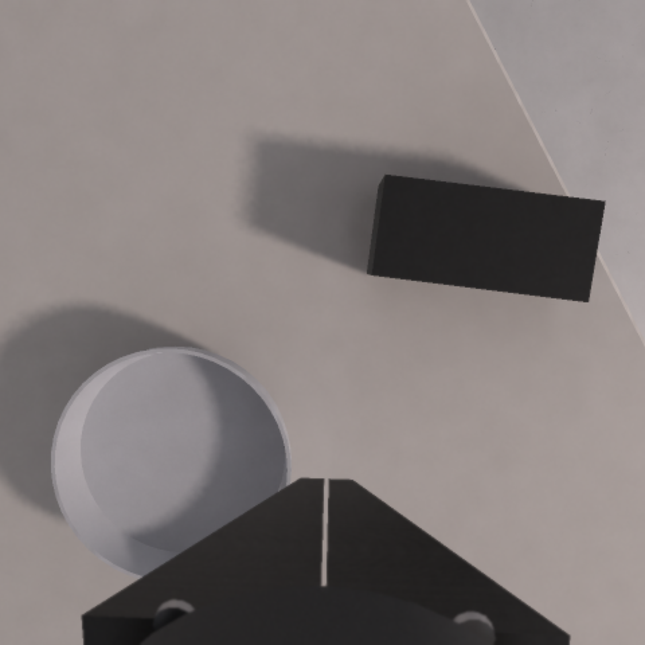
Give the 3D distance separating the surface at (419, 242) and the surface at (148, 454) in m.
0.140
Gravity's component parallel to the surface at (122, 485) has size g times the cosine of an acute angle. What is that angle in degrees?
90
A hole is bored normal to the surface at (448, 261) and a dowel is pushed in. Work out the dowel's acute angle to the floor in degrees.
90
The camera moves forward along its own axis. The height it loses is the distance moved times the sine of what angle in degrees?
85
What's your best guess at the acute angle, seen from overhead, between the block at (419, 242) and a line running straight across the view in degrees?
7
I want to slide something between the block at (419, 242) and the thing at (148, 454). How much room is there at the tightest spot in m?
0.059
